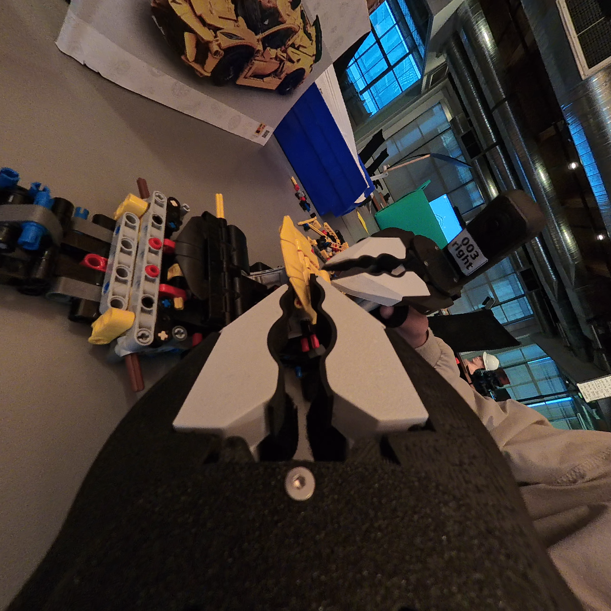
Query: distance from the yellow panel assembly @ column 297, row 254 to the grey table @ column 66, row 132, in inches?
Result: about 5.7 in
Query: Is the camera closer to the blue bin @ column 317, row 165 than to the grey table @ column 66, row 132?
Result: no
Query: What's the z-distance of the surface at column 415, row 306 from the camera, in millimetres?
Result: about 221 mm
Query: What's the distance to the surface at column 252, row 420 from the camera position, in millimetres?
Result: about 66 mm
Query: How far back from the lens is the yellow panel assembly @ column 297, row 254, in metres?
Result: about 0.147 m
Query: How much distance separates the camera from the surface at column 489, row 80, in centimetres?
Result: about 416.4 cm
